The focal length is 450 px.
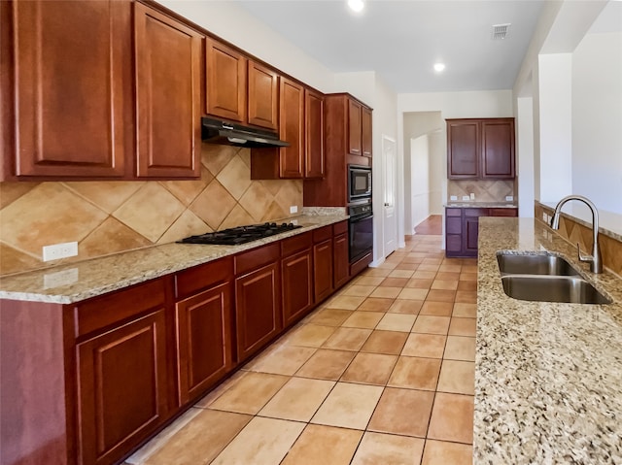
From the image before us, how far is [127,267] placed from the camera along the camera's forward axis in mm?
2197

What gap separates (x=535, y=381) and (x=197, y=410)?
2.10 meters

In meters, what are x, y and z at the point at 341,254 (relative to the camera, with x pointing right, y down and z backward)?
(0.35, 0.25, -5.09)

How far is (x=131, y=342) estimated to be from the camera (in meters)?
2.00

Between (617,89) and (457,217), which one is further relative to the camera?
(457,217)

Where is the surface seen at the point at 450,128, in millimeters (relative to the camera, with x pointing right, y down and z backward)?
(2319, -1729, -7484)

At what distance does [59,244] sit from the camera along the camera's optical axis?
2.26 metres

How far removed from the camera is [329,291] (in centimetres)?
475

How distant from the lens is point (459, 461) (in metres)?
2.01

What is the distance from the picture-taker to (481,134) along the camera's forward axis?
736 cm

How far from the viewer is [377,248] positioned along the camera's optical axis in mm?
6617

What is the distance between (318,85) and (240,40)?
1.98 meters

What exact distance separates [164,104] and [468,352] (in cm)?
265

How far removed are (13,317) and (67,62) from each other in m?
1.09

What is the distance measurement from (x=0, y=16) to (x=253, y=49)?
2791mm

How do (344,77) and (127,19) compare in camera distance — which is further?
(344,77)

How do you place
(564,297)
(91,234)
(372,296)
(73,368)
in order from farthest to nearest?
(372,296)
(91,234)
(564,297)
(73,368)

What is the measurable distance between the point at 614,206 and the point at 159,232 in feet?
16.4

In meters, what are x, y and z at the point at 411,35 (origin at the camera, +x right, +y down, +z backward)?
(1.08, -2.12, -4.84)

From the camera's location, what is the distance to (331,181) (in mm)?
5355

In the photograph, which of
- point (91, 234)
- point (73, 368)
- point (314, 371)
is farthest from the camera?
point (314, 371)

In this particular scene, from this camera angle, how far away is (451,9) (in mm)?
4094

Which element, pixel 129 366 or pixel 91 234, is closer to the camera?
pixel 129 366
